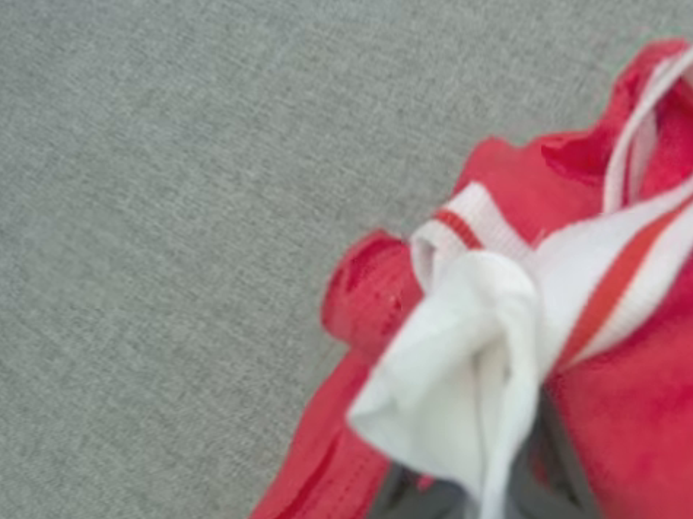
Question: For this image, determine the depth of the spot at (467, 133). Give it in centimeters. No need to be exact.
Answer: 17 cm

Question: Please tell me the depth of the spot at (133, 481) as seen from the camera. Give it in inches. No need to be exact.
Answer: 7 in

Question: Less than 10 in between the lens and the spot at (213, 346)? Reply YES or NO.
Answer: YES

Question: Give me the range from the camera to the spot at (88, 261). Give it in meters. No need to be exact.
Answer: 0.20 m

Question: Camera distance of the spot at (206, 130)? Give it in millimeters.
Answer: 199 mm

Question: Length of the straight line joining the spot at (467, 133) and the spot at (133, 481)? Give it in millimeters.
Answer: 111 mm

